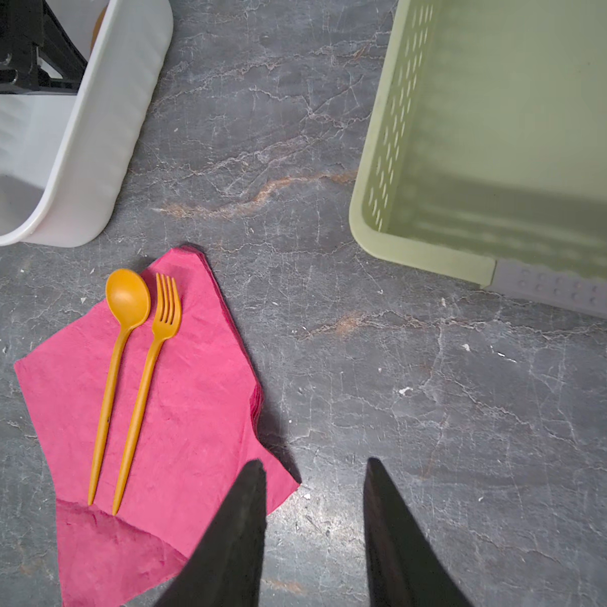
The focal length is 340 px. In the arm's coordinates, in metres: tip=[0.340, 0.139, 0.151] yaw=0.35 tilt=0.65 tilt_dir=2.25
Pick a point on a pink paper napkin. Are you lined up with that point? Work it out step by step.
Pink paper napkin: pixel (121, 553)
Spot straight below the gripper: (359, 401)
Offset right in the image: about -0.177 m
Offset up in the image: about -0.105 m
Image right, in the arm's axes = (cos(yaw), sin(yaw)) = (cos(0.35), sin(0.35)) = (0.939, 0.343)
Image up, in the arm's axes = (-sin(yaw), cos(yaw)) = (-0.343, 0.939)
Move = offset right * image right + offset up * image up = -0.177 * (0.939, 0.343) + (-0.105) * (-0.343, 0.939) = (-0.130, -0.159) m
Target = tip + move = (0.340, 0.139) + (-0.130, -0.159) = (0.210, -0.020) m
Distance to move = sqrt((-0.130)^2 + (-0.159)^2) = 0.205 m
Lined up (within 0.02 m)? 0.205 >= 0.02, so no
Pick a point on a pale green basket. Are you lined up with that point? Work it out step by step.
Pale green basket: pixel (583, 167)
Spot straight below the gripper: (359, 401)
Offset right in the image: about 0.142 m
Offset up in the image: about 0.135 m
Image right, in the arm's axes = (cos(yaw), sin(yaw)) = (cos(0.35), sin(0.35)) = (0.939, 0.343)
Image up, in the arm's axes = (-sin(yaw), cos(yaw)) = (-0.343, 0.939)
Move = offset right * image right + offset up * image up = 0.142 * (0.939, 0.343) + 0.135 * (-0.343, 0.939) = (0.087, 0.175) m
Target = tip + move = (0.340, 0.139) + (0.087, 0.175) = (0.427, 0.314) m
Distance to move = sqrt(0.087^2 + 0.175^2) = 0.195 m
Lined up (within 0.02 m)? 0.195 >= 0.02, so no
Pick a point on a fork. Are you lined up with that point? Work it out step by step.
Fork: pixel (165, 325)
Spot straight below the gripper: (359, 401)
Offset right in the image: about -0.149 m
Offset up in the image: about 0.051 m
Image right, in the arm's axes = (cos(yaw), sin(yaw)) = (cos(0.35), sin(0.35)) = (0.939, 0.343)
Image up, in the arm's axes = (-sin(yaw), cos(yaw)) = (-0.343, 0.939)
Move = offset right * image right + offset up * image up = -0.149 * (0.939, 0.343) + 0.051 * (-0.343, 0.939) = (-0.157, -0.003) m
Target = tip + move = (0.340, 0.139) + (-0.157, -0.003) = (0.183, 0.136) m
Distance to move = sqrt((-0.157)^2 + (-0.003)^2) = 0.157 m
Lined up (within 0.02 m)? 0.157 >= 0.02, so no
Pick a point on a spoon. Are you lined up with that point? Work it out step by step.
Spoon: pixel (128, 296)
Spot straight below the gripper: (359, 401)
Offset right in the image: about -0.174 m
Offset up in the image: about 0.072 m
Image right, in the arm's axes = (cos(yaw), sin(yaw)) = (cos(0.35), sin(0.35)) = (0.939, 0.343)
Image up, in the arm's axes = (-sin(yaw), cos(yaw)) = (-0.343, 0.939)
Move = offset right * image right + offset up * image up = -0.174 * (0.939, 0.343) + 0.072 * (-0.343, 0.939) = (-0.188, 0.008) m
Target = tip + move = (0.340, 0.139) + (-0.188, 0.008) = (0.152, 0.147) m
Distance to move = sqrt((-0.188)^2 + 0.008^2) = 0.188 m
Lined up (within 0.02 m)? 0.188 >= 0.02, so no
